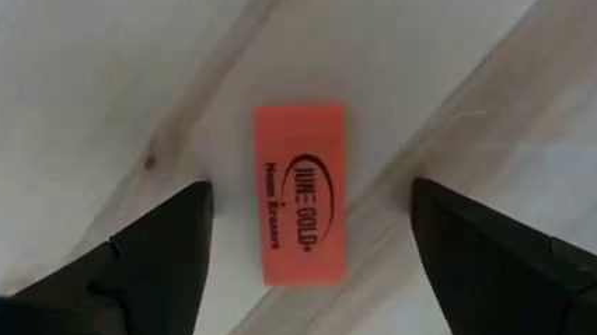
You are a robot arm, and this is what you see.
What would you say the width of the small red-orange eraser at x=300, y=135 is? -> ~0.019 meters
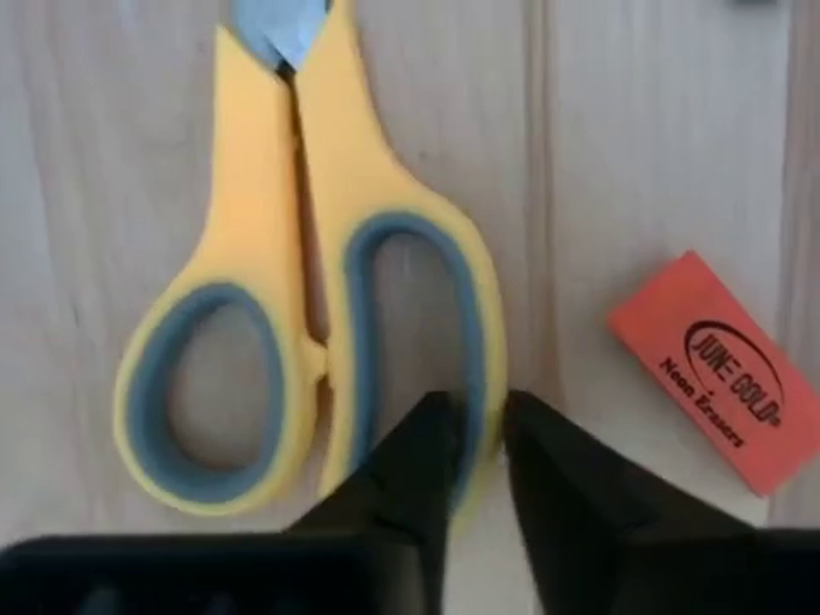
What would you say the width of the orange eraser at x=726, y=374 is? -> ~0.020 meters
